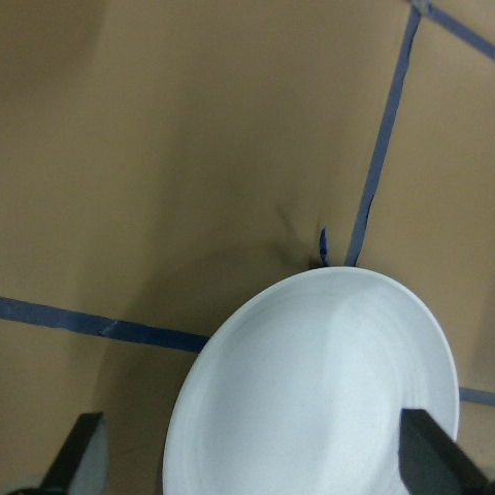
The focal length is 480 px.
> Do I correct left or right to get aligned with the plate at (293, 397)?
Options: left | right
right
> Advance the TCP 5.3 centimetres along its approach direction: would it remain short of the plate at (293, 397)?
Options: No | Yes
Yes
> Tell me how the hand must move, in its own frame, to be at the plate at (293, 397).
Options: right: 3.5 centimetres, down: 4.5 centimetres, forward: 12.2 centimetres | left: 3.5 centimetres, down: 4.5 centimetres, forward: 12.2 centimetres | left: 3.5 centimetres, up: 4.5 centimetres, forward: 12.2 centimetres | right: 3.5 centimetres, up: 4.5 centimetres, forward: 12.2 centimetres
right: 3.5 centimetres, down: 4.5 centimetres, forward: 12.2 centimetres
